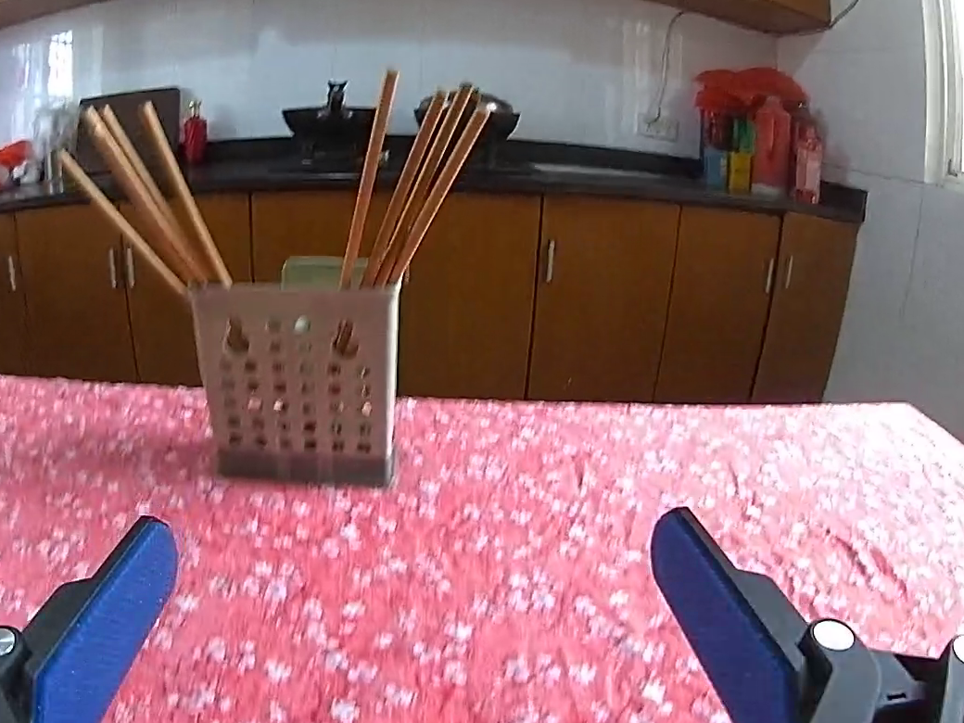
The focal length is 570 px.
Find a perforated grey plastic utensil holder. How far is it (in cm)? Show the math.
Pixel: (300, 410)
Endpoints: (203, 383), (394, 386)
Size in pixels = sqrt((394 - 203)^2 + (386 - 383)^2) = 191 px
Actual size: about 12.9 cm
Distance = focal length * actual size / size in pixels = 570 * 12.9 / 191 = 38.5 cm
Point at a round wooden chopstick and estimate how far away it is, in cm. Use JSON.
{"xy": [480, 117], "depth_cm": 27.7}
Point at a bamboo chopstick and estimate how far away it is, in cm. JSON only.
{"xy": [109, 213], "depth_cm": 31.6}
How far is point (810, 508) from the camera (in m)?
0.36
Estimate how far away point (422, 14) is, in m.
1.76
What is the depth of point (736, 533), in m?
0.34
